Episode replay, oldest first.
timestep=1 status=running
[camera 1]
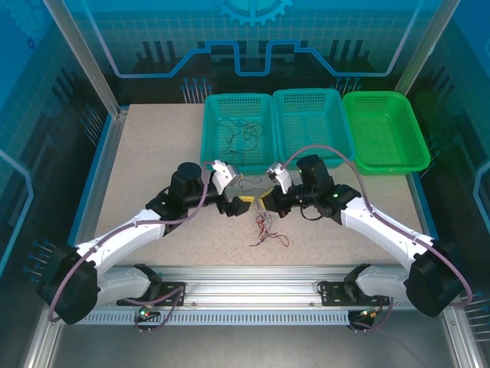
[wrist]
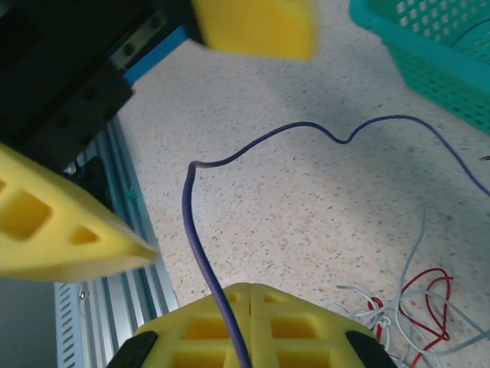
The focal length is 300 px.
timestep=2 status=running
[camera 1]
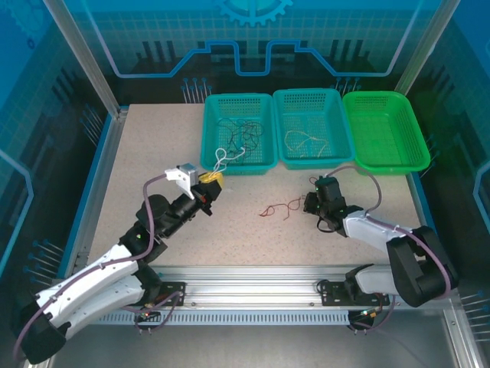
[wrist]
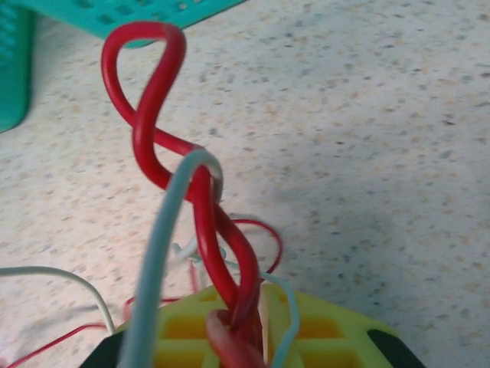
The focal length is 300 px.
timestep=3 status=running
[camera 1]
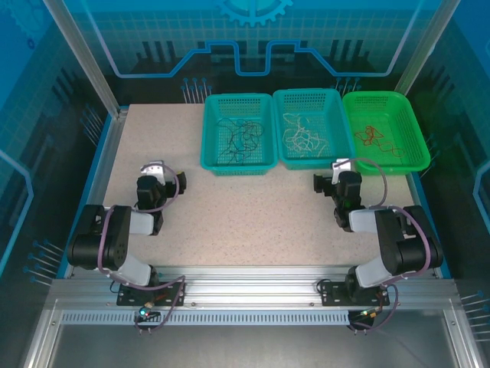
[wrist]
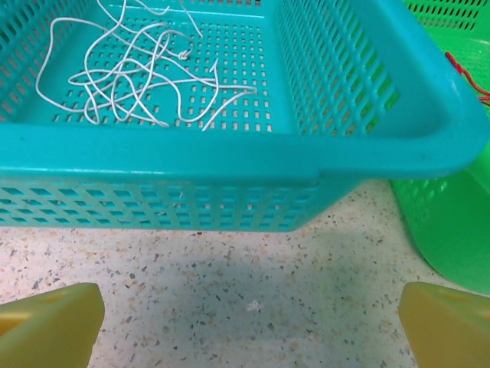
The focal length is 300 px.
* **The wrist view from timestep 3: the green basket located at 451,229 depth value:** 5.7 inches
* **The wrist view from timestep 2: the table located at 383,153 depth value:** 4.7 inches
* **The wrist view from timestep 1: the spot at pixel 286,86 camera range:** 15.4 inches
